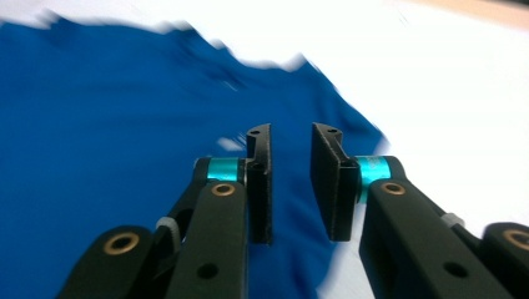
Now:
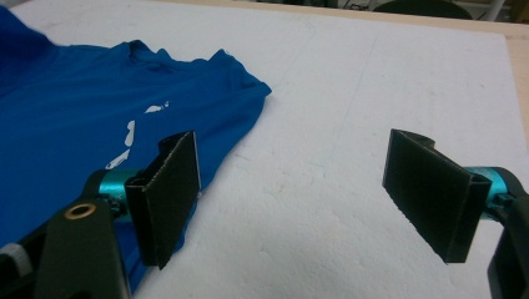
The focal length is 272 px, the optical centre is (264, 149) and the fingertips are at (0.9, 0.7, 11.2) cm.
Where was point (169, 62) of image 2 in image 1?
[235, 68]
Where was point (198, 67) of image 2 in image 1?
[277, 82]
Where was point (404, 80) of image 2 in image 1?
out of view
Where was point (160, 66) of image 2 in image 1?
[225, 73]
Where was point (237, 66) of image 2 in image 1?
[332, 91]
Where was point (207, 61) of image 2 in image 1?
[289, 74]
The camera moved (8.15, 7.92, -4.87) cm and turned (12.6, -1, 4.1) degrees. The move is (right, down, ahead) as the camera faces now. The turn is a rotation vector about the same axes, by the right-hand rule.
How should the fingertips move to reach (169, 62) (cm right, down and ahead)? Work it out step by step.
Match in image 1: (235, 68)
Lens distortion: small
Corrected for the turn = (235, 68) rotated by (-12.6, 1, -4.1) degrees = (237, 132)
Parallax in y = 132 - 62 = 70 px
Pixels from centre = 132 - 149 = -17 px
Depth = (focal length · move down - pixels from centre · move ahead) / parallax = (272 · 7.92 - (-17) · (-4.87)) / 70 = (2154.24 - 82.79) / 70 = 2071.45 / 70 = 29.6 cm
Right of the camera = (x - centre x) · depth / focal length = (169 - 264) · 29.6 / 272 = -10.3 cm
Down from the camera = (y - centre y) · depth / focal length = (62 - 149) · 29.6 / 272 = -9.5 cm
Offset = (right, down, depth) - fingertips = (-10.3, -9.5, 29.6) - (0.9, 0.7, 11.2) = (-11.2, -10.2, 18.4) cm
Would closing now pinch that exact spot? no
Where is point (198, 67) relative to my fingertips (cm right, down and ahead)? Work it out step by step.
Match in image 1: (277, 82)
Lens distortion: small
Corrected for the turn = (277, 82) rotated by (-12.6, 1, -4.1) degrees = (279, 142)
Parallax in x = 279 - 198 = 81 px
Pixels from centre = 279 - 264 = 15 px
Depth = (focal length · move right - pixels from centre · move ahead) / parallax = (272 · 8.15 - 15 · (-4.87)) / 81 = (2216.8 - (-73.05)) / 81 = 2289.85 / 81 = 28.3 cm
Right of the camera = (x - centre x) · depth / focal length = (198 - 264) · 28.3 / 272 = -6.9 cm
Down from the camera = (y - centre y) · depth / focal length = (67 - 149) · 28.3 / 272 = -8.5 cm
Offset = (right, down, depth) - fingertips = (-6.9, -8.5, 28.3) - (0.9, 0.7, 11.2) = (-7.8, -9.2, 17.1) cm
Would closing now pinch that exact spot? no
